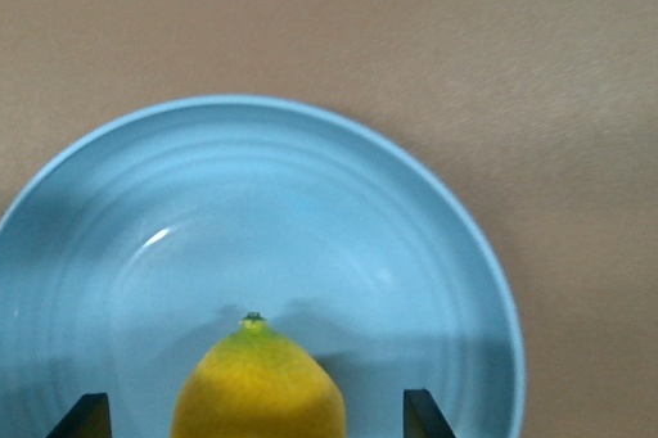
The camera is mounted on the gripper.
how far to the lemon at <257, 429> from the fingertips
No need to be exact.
It's 2 centimetres.
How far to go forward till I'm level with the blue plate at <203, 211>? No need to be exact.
Something like 3 centimetres.
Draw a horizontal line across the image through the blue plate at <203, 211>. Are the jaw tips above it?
No.
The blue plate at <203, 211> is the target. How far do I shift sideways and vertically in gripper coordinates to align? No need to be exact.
You'd move 2 centimetres to the left and 6 centimetres up.
